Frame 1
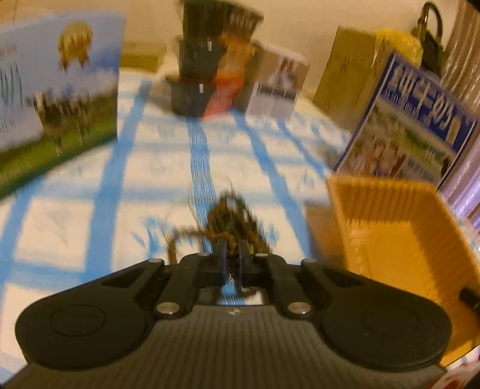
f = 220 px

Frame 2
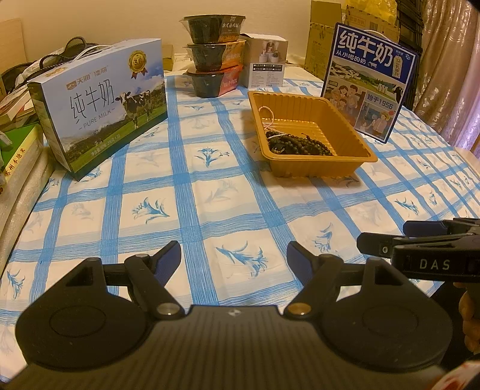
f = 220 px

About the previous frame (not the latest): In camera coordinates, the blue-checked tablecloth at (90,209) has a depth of 20.5 cm.
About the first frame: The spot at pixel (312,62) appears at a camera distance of 101.9 cm.
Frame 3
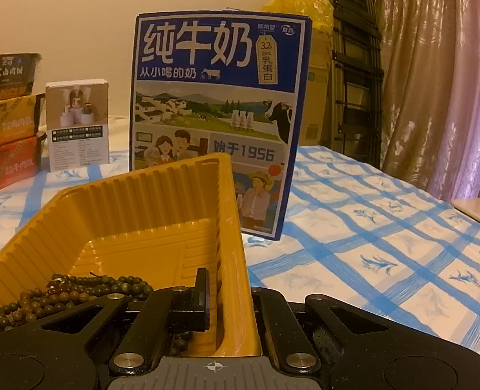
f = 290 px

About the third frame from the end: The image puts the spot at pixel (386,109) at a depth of 31.6 cm.
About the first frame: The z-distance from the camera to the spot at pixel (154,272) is 8.1 cm.
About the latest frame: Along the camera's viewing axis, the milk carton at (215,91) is 33.4 cm out.
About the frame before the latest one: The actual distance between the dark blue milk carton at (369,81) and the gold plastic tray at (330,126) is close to 17.9 cm.
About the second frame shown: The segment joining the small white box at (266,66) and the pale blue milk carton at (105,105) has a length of 52.4 cm.
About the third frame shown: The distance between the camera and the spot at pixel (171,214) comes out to 29.2 cm.
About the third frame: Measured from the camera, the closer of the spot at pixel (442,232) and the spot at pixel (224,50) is the spot at pixel (224,50).
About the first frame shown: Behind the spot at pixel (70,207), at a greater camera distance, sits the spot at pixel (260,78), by 27.0 cm.
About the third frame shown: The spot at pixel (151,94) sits 35.3 cm from the camera.
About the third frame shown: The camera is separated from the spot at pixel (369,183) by 66.2 cm.
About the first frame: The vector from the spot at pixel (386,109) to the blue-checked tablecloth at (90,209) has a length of 47.5 cm.
